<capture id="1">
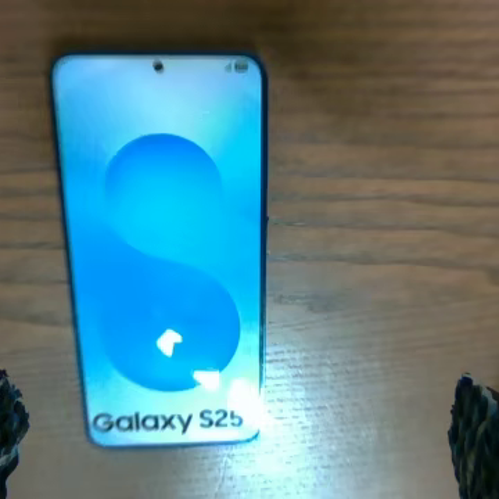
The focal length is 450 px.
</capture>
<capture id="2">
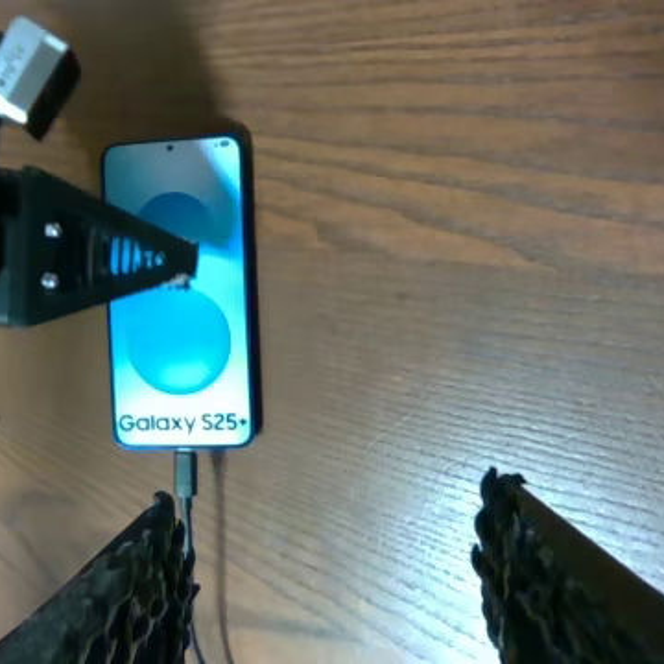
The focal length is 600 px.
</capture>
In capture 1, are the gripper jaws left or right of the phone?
right
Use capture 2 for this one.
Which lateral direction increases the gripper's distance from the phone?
right
